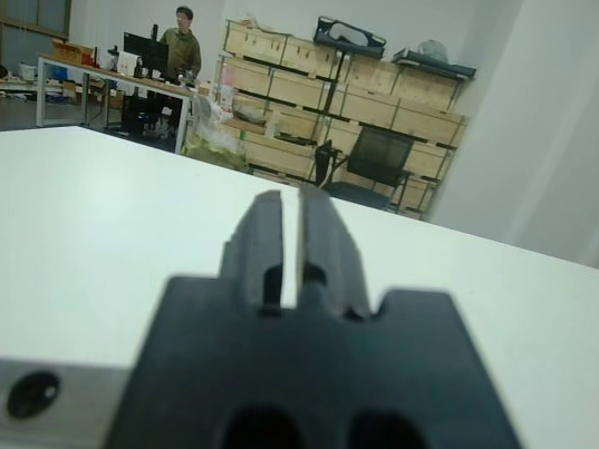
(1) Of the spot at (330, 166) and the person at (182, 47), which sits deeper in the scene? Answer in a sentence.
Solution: When the spot at (330, 166) and the person at (182, 47) are compared by camera distance, the farther is the person at (182, 47).
